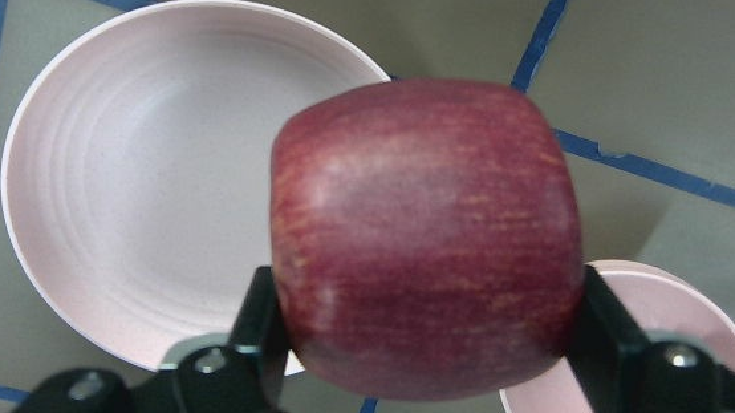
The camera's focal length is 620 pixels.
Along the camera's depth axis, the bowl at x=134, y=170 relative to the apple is farther.
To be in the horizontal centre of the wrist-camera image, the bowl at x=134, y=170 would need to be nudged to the right.
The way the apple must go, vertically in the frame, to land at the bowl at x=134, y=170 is up.
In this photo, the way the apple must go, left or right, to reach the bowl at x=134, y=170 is left.
